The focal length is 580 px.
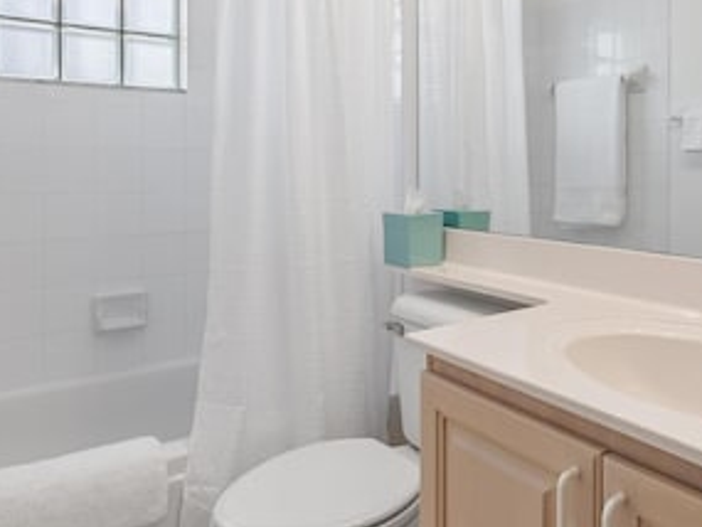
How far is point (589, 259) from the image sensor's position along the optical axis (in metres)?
1.27

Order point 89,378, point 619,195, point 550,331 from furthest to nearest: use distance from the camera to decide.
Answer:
point 89,378, point 619,195, point 550,331

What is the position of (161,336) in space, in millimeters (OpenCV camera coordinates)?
(-731, 261, 2395)

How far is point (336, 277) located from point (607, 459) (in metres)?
1.09

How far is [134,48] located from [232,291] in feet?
4.08

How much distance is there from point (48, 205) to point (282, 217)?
102 cm

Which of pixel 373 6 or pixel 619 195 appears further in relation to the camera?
pixel 373 6

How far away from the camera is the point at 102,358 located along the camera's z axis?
2287 mm

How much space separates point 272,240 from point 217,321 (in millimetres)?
257

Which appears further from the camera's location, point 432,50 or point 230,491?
point 432,50

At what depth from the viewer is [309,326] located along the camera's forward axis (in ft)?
5.43

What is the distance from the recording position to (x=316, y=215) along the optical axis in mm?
1641

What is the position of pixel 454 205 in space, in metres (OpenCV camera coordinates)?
(0.31, -0.18, 1.69)

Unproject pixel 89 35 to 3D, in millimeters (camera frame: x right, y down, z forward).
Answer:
(-977, -875, 2168)

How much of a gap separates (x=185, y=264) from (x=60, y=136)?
66cm

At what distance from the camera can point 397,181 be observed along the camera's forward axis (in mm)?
1789

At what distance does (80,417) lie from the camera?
7.34 ft

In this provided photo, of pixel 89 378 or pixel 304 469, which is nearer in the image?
pixel 304 469

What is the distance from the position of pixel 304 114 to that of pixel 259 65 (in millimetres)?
177

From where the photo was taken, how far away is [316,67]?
1.61 meters

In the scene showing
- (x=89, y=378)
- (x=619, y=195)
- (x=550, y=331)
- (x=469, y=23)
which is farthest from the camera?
(x=89, y=378)

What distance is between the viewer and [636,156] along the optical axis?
1.20 meters

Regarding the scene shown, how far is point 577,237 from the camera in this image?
1.32 metres
